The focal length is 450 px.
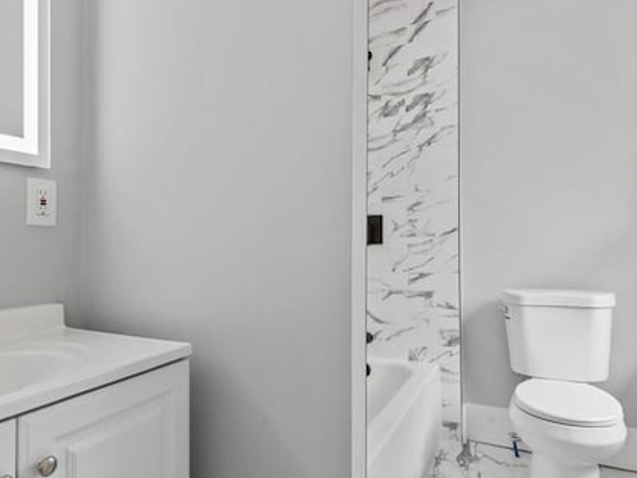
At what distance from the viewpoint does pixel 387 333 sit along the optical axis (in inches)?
71.1

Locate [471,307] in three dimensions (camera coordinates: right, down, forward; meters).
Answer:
(0.59, 0.27, 1.78)

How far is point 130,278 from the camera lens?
42.3 inches

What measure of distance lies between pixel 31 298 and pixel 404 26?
5.27 ft

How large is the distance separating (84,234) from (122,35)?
1.70ft

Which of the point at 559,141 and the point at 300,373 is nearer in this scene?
the point at 300,373

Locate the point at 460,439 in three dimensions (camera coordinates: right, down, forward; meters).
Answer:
(0.55, 0.79, 1.79)

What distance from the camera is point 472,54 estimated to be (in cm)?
174

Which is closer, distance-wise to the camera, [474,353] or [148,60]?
[148,60]

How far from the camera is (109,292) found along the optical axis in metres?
1.11

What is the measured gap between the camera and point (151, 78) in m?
1.05

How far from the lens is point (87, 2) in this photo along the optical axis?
1.15 metres

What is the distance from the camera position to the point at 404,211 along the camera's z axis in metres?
1.86

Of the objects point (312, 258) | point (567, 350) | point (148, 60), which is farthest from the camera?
point (567, 350)

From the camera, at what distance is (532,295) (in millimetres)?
1674

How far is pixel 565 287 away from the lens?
164 centimetres

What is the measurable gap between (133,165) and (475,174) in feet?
4.11

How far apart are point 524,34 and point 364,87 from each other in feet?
3.63

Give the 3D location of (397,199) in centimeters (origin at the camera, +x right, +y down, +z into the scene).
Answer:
(32, -16, 186)

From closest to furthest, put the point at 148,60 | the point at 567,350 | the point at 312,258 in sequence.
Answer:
the point at 312,258
the point at 148,60
the point at 567,350

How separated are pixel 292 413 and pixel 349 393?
0.45ft

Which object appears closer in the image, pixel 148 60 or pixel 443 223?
pixel 148 60

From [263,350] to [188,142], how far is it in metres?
0.49
